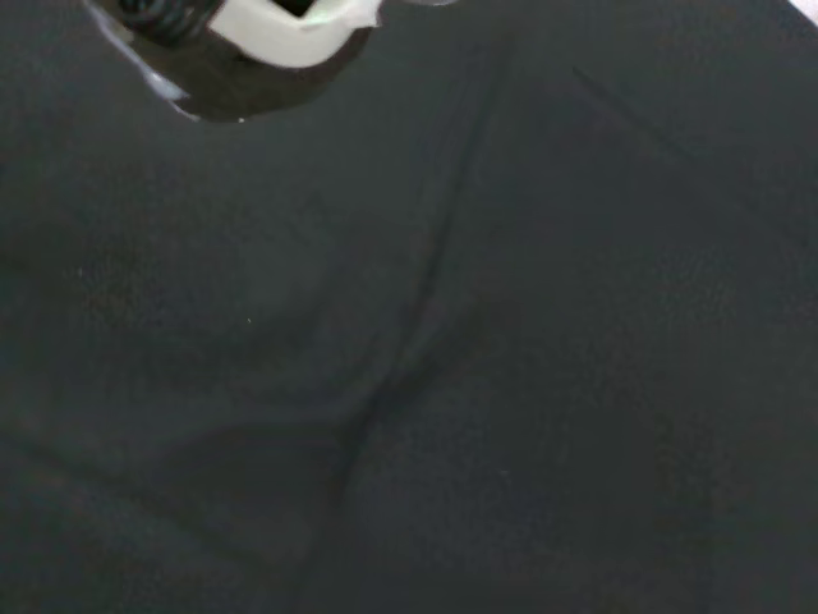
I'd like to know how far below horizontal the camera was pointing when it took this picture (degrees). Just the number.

51

